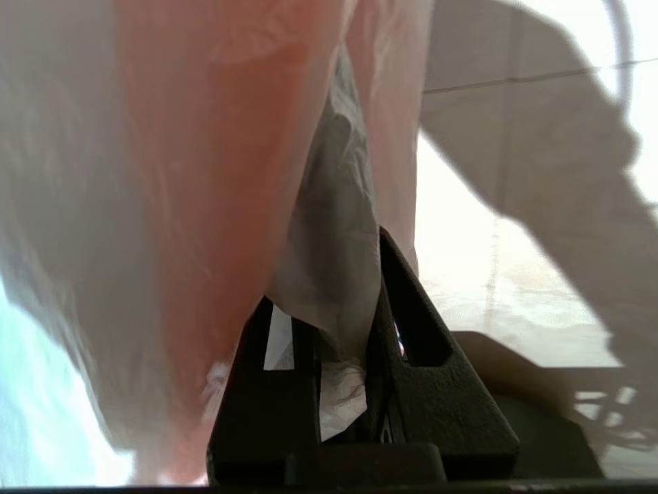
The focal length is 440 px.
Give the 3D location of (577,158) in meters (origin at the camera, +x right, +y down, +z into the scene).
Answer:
(0.200, -0.071, 0.369)

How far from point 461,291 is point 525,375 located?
0.589ft

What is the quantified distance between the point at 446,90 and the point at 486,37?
0.140ft

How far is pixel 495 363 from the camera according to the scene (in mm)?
547

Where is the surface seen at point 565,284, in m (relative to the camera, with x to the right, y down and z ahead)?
(0.236, 0.038, 0.458)

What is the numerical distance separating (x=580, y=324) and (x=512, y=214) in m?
0.182

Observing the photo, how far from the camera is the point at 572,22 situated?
0.307 m

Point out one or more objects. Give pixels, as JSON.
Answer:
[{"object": "new bag", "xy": [197, 172]}]

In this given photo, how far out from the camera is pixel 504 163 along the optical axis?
374 millimetres

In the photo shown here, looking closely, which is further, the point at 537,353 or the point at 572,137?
the point at 537,353

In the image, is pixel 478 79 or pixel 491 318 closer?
pixel 478 79

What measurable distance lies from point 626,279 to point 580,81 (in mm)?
220

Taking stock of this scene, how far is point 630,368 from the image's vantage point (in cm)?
53.8

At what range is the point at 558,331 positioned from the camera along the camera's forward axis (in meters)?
0.504

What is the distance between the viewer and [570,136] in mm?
357

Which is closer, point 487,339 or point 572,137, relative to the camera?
point 572,137

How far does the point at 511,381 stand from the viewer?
0.570 m

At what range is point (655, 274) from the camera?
0.442m
